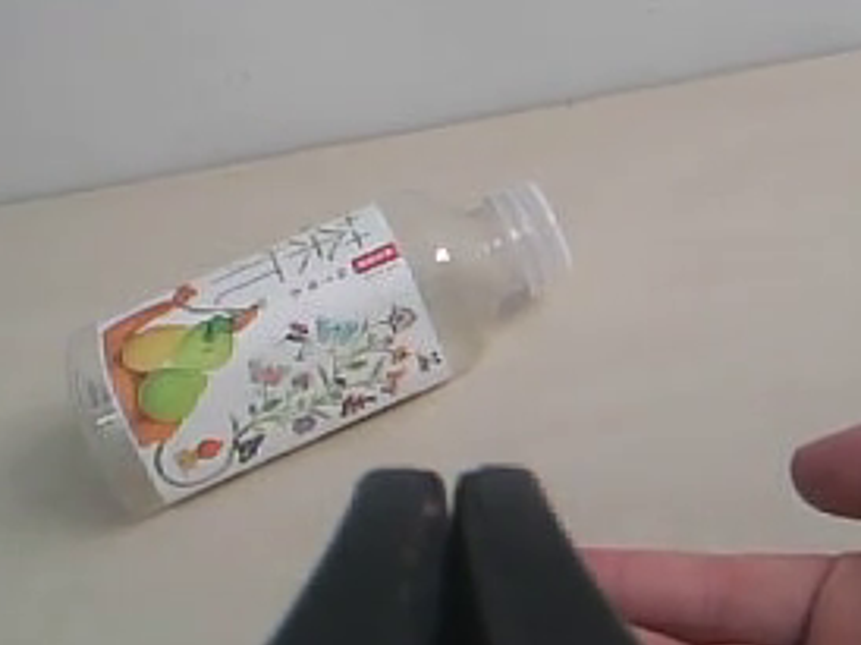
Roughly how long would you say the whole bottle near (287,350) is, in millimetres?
167 mm end to end.

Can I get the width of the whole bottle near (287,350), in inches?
It measures about 2.5 in.

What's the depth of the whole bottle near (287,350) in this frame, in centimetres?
47.8 cm, roughly.

